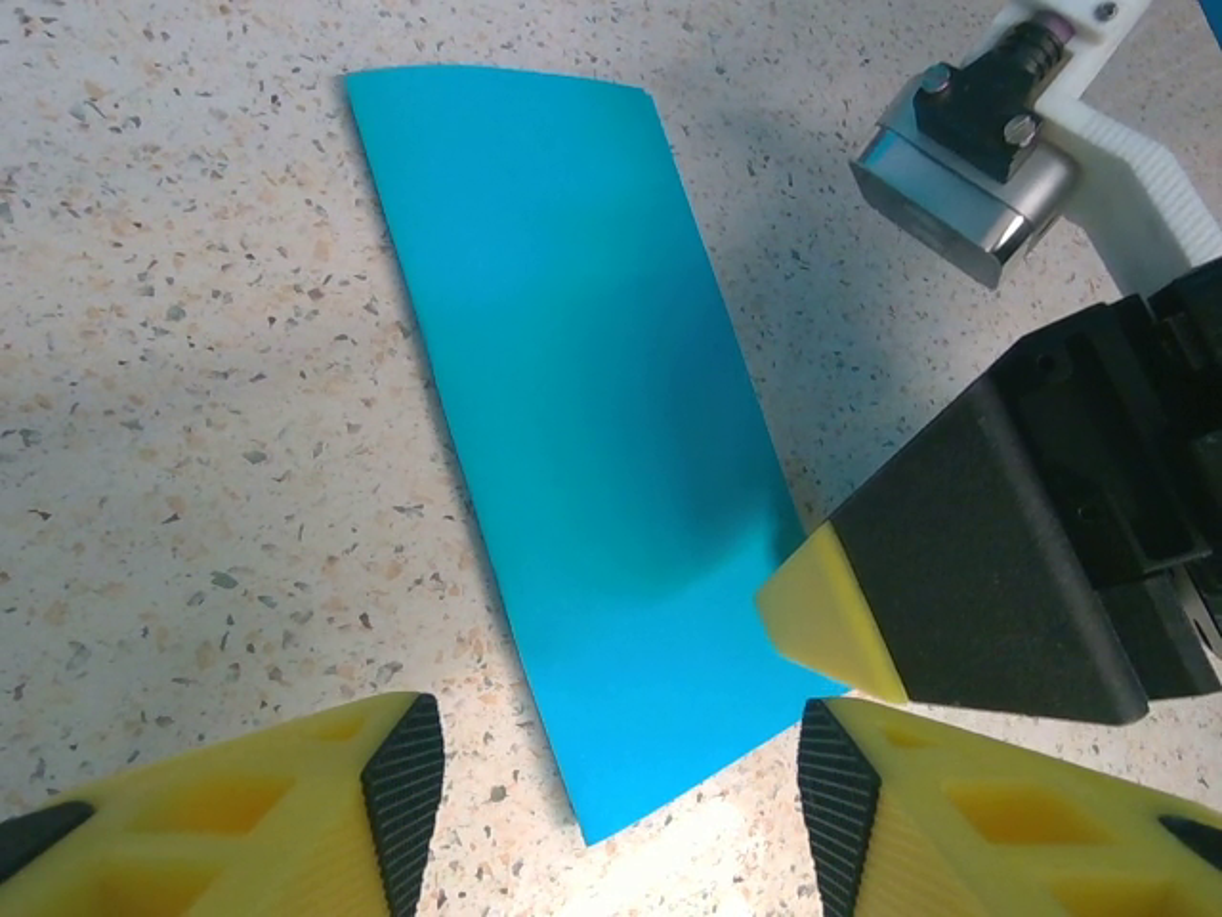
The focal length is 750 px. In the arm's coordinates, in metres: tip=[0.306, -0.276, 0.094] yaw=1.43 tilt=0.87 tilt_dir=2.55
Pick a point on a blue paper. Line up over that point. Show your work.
Blue paper: at (634, 507)
Going straight down, the gripper lands at: (452, 705)
Gap right in the image ≈ 0.044 m
Gap up in the image ≈ 0.050 m
Image right, in the arm's axes = (cos(yaw), sin(yaw)) = (cos(1.43), sin(1.43)) = (0.140, 0.990)
Image up, in the arm's axes = (-sin(yaw), cos(yaw)) = (-0.990, 0.140)
Move = gap right · image right + gap up · image up = 0.044 · (0.140, 0.990) + 0.050 · (-0.990, 0.140) = (-0.043, 0.051) m
New position = tip + move = (0.306, -0.276) + (-0.043, 0.051) = (0.263, -0.225) m
Length of the move = √((-0.043)² + 0.051²) = 0.067 m
Lined up to begin with (within 0.02 m)? 0.067 ≥ 0.02, so no
